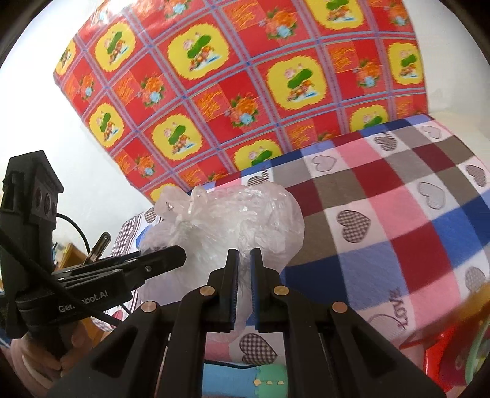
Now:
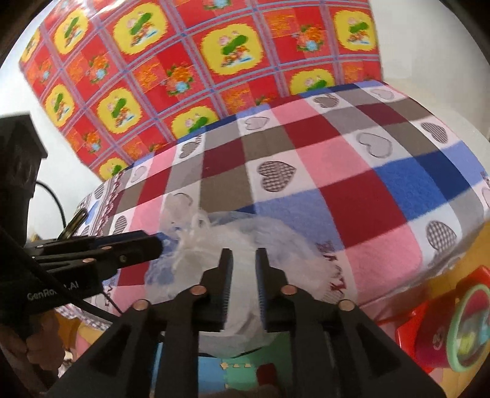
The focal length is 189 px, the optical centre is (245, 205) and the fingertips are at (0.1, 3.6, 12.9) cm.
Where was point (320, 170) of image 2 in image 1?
[390, 223]
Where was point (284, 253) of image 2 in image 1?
[365, 299]
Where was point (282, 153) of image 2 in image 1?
[356, 202]
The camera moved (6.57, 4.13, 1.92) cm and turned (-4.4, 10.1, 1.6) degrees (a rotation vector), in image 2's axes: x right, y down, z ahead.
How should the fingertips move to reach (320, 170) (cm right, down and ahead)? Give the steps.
In image 1: (390, 223)
Lens distortion: too large to triangulate
Depth by eye ≈ 20.0 cm
Right of the camera ≈ 8.4 cm
Down from the camera ≈ -4.0 cm
Offset = (right, down, depth) - fingertips = (8.4, -4.0, 20.0) - (0.1, 3.6, 12.9) = (8.3, -7.6, 7.1) cm
Between the fingers? no
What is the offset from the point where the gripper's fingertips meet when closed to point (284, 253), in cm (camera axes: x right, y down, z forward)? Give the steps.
In image 1: (365, 299)
Lens distortion: too large to triangulate
Depth by eye ≈ 15.3 cm
Right of the camera = (x - centre x) * depth / focal length = (284 - 245) * 15.3 / 189 = 3.2 cm
Down from the camera = (y - centre y) * depth / focal length = (253 - 205) * 15.3 / 189 = 3.9 cm
Offset = (right, down, depth) - fingertips = (3.2, 3.9, 15.3) - (0.1, 3.6, 12.9) = (3.1, 0.3, 2.4) cm
Between the fingers? no
